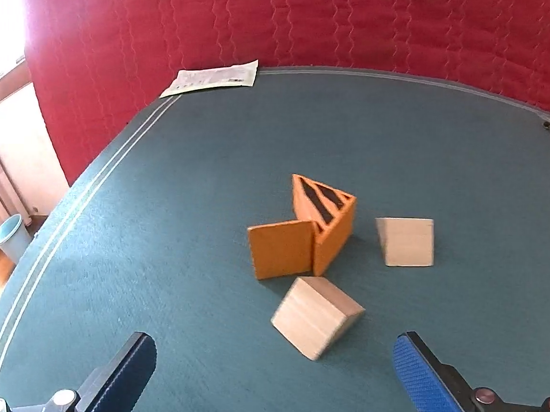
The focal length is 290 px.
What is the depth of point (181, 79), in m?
0.406
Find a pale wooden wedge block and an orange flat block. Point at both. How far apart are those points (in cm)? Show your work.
Pale wooden wedge block: pixel (316, 317), depth ≈ 12.7 cm
Orange flat block: pixel (282, 248), depth ≈ 14.1 cm
Difference in the image plane ≈ 3.4 cm
Depth difference = 14.1 - 12.7 = 1.4 cm
Total distance = √(difference in the image plane² + depth difference²) = √(3.4² + 1.4²) = 3.7 cm
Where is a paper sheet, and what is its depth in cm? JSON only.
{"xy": [213, 78], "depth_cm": 38.3}
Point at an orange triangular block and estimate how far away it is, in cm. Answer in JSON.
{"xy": [330, 220], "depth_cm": 14.4}
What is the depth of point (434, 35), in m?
0.338
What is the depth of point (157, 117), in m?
0.324
